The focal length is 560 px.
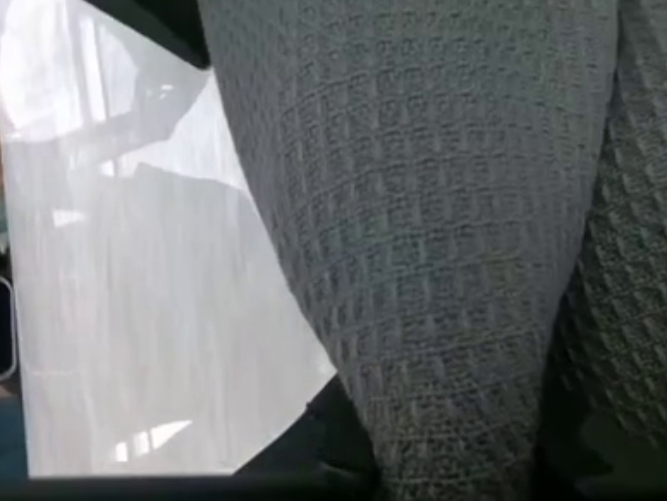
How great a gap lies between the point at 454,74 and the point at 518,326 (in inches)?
1.51

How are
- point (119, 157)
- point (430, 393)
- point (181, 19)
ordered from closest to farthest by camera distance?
point (430, 393) < point (181, 19) < point (119, 157)

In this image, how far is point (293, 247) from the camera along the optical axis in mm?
87

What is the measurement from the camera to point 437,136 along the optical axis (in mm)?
80

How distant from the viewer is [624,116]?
0.09 m

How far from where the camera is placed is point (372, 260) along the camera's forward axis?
8.0 centimetres

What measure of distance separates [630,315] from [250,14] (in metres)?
0.08

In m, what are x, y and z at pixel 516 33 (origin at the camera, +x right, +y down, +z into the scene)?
(0.029, -0.034, 0.085)

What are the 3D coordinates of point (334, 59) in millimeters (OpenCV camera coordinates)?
(0, -29, 84)

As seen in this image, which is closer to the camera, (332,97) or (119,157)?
(332,97)

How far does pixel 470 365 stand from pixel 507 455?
0.01 m

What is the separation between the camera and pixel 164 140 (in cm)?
19.5

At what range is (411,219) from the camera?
0.08 metres

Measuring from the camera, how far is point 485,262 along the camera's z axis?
0.08m

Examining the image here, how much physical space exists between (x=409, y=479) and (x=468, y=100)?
0.05 metres

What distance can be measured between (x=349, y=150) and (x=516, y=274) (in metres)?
0.03

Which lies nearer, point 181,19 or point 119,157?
point 181,19

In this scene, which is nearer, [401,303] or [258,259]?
[401,303]

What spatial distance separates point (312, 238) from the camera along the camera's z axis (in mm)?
85

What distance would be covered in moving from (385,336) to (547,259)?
28mm

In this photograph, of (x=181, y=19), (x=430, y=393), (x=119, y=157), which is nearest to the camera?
(x=430, y=393)

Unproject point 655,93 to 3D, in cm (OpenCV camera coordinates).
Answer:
(5.5, -2.7, 9.1)

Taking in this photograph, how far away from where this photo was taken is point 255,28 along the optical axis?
3.63 inches
